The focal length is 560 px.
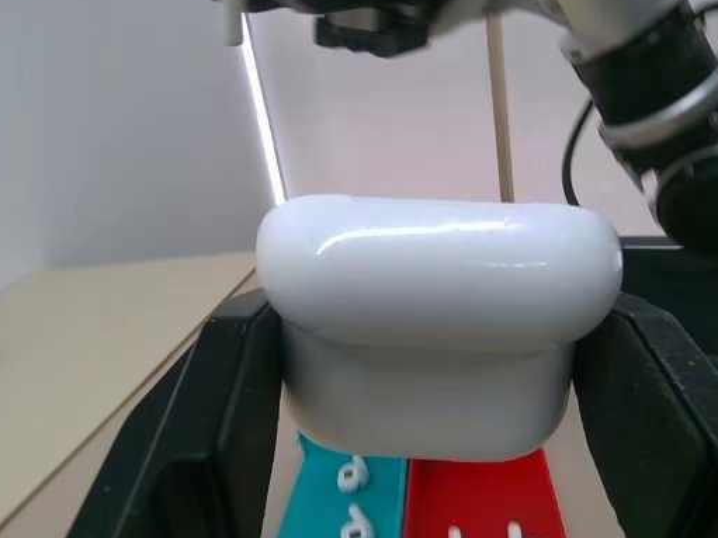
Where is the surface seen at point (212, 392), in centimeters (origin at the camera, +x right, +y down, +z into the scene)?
(-1.7, 1.5, 6.6)

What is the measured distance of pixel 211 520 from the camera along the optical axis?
0.063 m

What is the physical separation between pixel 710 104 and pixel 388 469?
24.6cm

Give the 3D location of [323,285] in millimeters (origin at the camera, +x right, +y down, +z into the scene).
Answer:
(-5, 2, 75)

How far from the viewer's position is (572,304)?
0.073m

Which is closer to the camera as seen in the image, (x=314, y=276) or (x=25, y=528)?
(x=314, y=276)

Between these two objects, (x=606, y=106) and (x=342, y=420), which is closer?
(x=342, y=420)

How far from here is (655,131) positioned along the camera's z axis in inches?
10.19

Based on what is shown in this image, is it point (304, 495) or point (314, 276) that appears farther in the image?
point (304, 495)

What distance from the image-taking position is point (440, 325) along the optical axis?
0.076 m

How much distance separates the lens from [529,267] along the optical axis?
72mm

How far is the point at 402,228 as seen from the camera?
0.076 metres

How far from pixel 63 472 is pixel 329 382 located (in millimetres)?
365

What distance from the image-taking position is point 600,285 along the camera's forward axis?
0.238ft

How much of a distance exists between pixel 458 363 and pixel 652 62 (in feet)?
0.731

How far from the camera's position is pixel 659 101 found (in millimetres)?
253

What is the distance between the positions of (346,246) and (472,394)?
3.3 centimetres

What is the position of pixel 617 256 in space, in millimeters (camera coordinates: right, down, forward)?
(35, -2, 74)

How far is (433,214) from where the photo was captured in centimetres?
7.6

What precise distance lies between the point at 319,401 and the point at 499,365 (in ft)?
0.097
